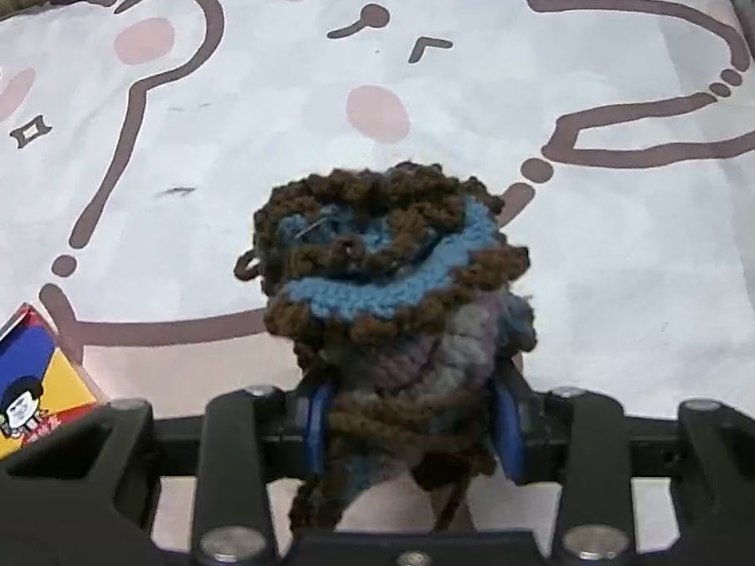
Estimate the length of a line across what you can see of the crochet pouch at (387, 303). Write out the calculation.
True span ≈ 6.4 cm
Edge pixels: (372, 169), (406, 472)
Apparent span = √((406 − 372)² + (472 − 169)²) = 305 px
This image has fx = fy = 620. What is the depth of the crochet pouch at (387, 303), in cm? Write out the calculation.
Distance from the camera = focal length × true span / apparent span = 620 × 6.4 / 305 = 13.0 cm
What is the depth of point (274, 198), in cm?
13.5
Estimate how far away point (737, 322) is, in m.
0.224
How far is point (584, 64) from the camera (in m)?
0.311
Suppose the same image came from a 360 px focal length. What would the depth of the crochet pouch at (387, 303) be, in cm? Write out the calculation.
Distance from the camera = focal length × true span / apparent span = 360 × 6.4 / 305 = 7.6 cm
